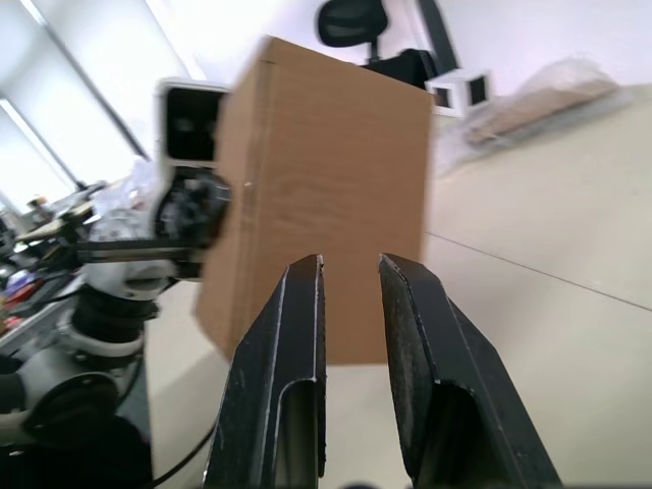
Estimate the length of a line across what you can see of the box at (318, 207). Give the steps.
Physical span ≈ 7.3 cm
Edges: (233, 196), (424, 221)
Span in the image = √((424 - 233)² + (221 - 196)²) = 193 px
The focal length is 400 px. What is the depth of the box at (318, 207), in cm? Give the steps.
Distance = focal length · physical span / span in the image = 400 · 7.3 / 193 = 15.1 cm
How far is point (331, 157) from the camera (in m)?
0.138
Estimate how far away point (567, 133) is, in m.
0.531
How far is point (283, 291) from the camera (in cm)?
7.5
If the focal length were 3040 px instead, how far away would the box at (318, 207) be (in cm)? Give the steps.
Distance = focal length · physical span / span in the image = 3040 · 7.3 / 193 = 115.0 cm
